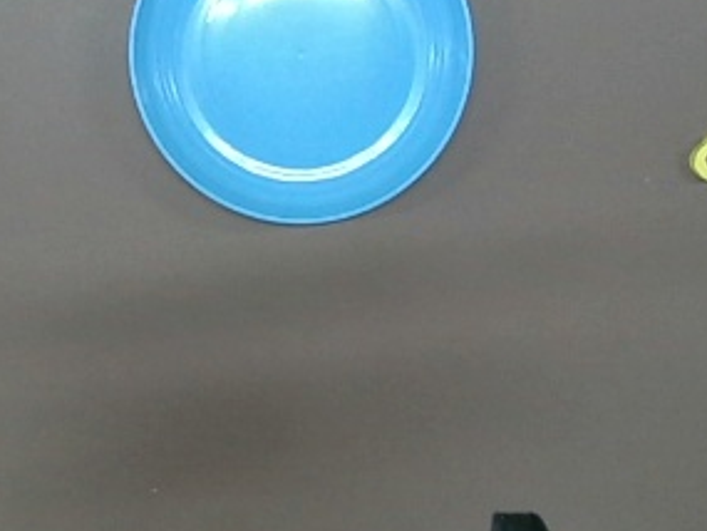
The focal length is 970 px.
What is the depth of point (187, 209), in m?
0.585
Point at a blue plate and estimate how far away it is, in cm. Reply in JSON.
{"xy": [298, 26], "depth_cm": 56.9}
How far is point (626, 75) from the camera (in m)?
0.580
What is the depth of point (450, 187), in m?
0.586
